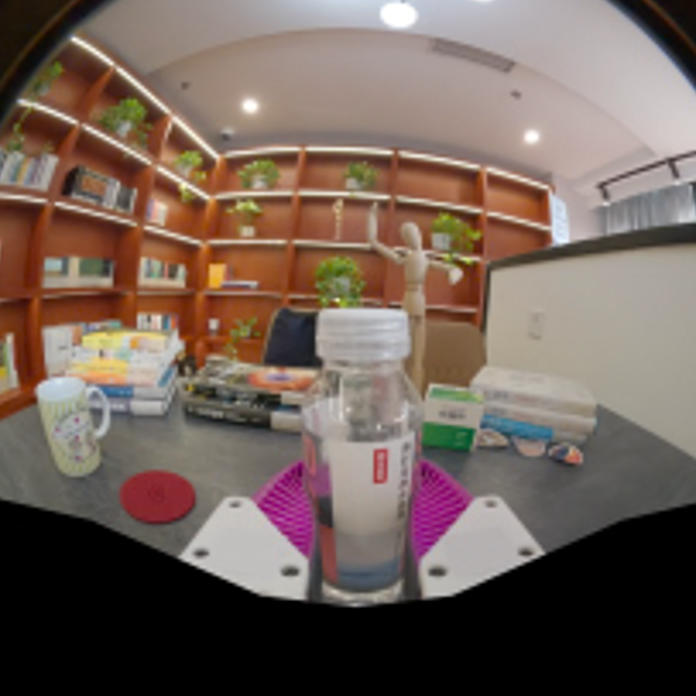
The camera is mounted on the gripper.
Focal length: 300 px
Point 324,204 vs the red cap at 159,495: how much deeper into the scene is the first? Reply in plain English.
The distance from the camera to point 324,204 exceeds that to the red cap at 159,495 by 2.115 meters.
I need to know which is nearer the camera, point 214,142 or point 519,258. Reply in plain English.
In this photo, of point 214,142 and point 519,258, the one closer to the camera is point 519,258.
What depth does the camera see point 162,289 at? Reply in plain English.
Relative to the camera, point 162,289 sits at a depth of 1.902 meters.
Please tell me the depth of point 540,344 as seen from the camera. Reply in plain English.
In this image, the depth of point 540,344 is roughly 0.847 meters.
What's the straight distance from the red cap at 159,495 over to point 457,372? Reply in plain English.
A straight line from the red cap at 159,495 to point 457,372 would be 1.079 meters long.
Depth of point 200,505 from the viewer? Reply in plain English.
Measured from the camera, point 200,505 is 0.233 meters away.
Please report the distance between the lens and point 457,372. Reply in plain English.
The depth of point 457,372 is 1.111 meters.
